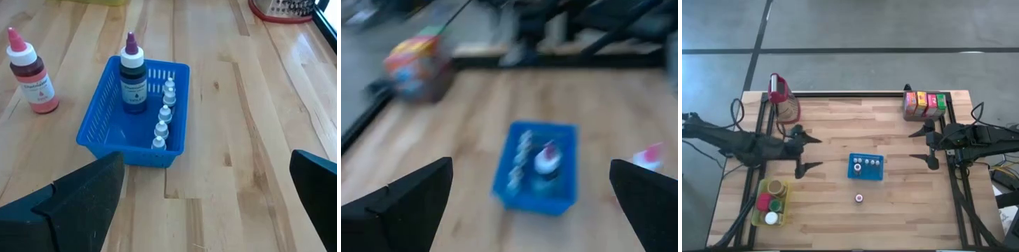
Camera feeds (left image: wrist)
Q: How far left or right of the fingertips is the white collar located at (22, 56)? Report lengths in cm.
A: left: 20 cm
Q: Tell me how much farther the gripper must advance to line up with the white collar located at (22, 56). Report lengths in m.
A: about 0.19 m
